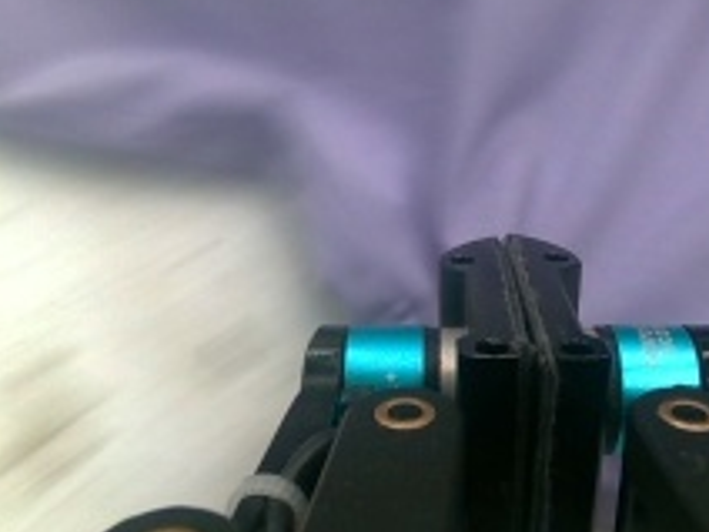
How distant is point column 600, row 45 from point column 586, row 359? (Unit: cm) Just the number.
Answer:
10.7
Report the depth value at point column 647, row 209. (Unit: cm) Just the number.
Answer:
13.5
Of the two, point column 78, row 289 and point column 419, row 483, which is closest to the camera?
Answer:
point column 419, row 483
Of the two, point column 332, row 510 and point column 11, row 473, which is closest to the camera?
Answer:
point column 332, row 510
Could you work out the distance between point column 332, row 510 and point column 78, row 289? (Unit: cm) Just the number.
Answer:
8.5
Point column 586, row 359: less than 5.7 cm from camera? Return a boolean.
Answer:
False
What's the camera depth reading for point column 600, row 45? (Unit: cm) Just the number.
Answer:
16.0
